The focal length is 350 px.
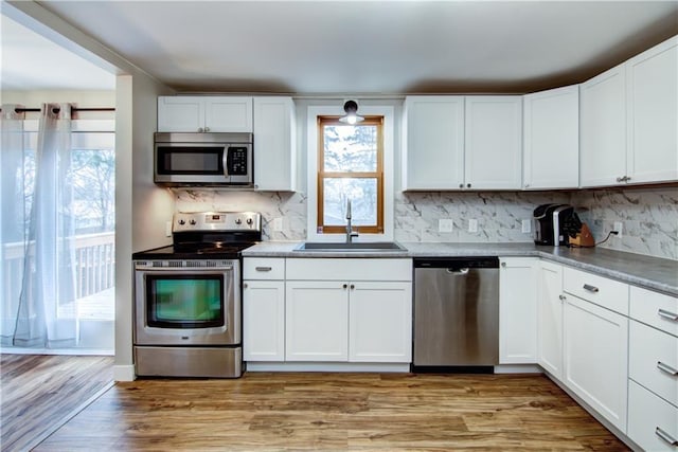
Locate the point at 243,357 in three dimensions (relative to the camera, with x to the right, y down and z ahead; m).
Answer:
(-0.71, 0.98, 2.58)

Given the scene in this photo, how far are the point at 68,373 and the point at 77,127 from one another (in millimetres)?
2040

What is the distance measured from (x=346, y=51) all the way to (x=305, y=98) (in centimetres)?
93

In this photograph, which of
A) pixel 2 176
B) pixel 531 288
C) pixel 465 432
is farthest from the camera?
pixel 2 176

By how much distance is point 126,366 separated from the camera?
253 centimetres

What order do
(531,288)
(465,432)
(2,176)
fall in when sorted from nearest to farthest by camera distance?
(465,432) < (531,288) < (2,176)

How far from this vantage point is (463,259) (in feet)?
8.29

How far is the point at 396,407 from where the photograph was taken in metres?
2.18

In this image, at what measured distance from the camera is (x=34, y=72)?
9.02ft

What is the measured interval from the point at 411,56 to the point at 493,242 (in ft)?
5.76

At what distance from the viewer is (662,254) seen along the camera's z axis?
2.26 m

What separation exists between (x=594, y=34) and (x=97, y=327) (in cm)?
433

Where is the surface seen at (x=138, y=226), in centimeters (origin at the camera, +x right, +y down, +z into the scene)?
(-150, 0, 259)

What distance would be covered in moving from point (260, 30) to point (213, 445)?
2.32 meters

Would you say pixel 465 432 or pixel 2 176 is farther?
pixel 2 176

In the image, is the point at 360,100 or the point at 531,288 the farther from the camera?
the point at 360,100

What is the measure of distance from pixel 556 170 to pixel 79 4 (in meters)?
3.24

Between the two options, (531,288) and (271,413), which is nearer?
(271,413)

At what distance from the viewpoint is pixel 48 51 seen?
7.88 feet

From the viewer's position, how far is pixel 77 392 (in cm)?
240

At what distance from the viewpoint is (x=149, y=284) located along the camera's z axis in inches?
99.9

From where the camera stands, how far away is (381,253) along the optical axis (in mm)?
2549

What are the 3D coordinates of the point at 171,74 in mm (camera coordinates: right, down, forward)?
(-1326, -1196, 2744)
